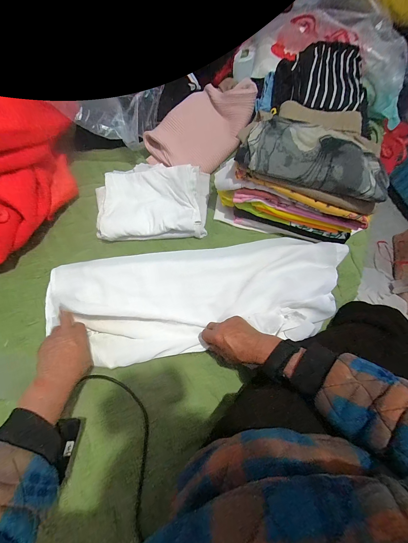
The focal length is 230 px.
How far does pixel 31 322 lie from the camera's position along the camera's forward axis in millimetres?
448

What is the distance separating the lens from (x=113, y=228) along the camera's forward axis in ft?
1.646

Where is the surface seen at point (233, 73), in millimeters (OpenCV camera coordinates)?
(94, -633, 724)

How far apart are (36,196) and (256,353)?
0.516m

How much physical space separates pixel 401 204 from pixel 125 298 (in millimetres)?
1344

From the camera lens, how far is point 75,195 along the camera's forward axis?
55.8 cm

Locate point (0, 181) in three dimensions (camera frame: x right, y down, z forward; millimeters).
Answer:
(-366, -162, 408)

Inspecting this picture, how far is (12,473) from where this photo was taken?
219mm

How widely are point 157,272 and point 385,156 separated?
1039mm

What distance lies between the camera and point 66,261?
504 mm

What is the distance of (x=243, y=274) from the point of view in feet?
1.516

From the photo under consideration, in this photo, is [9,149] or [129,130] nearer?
[9,149]

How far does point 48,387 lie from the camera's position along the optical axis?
12.05 inches

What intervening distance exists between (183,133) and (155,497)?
74.8 cm

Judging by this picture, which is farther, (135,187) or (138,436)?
(135,187)

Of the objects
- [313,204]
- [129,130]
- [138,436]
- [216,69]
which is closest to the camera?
[138,436]

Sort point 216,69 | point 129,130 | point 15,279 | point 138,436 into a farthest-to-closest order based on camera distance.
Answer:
point 216,69
point 129,130
point 15,279
point 138,436

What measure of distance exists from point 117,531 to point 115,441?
10.9 cm

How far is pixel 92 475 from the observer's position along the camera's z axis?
35.5cm

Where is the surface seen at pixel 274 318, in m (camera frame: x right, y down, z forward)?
(0.137, 0.093, 0.442)

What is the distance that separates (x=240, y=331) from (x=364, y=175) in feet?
1.102

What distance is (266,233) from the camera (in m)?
0.539

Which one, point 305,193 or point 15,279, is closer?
point 305,193
